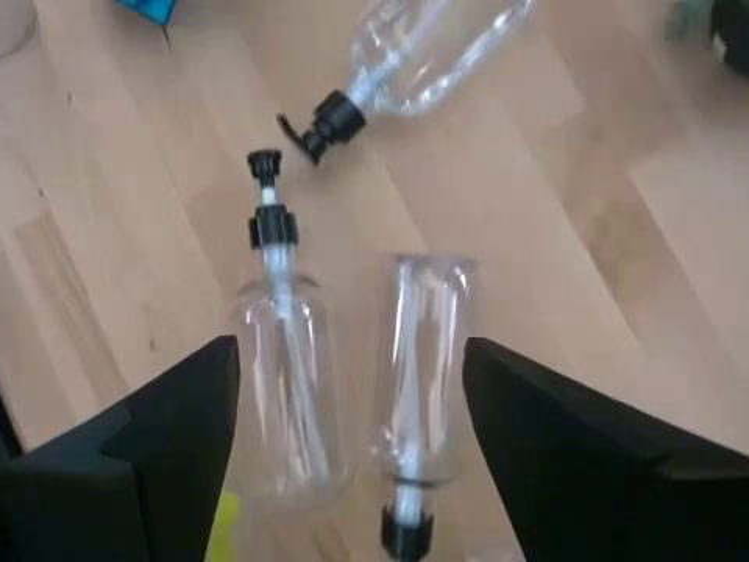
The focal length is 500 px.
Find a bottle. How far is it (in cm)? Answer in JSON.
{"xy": [283, 416], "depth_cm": 31.0}
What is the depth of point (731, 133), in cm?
32.6
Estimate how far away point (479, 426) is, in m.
0.099
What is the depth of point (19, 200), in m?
0.392
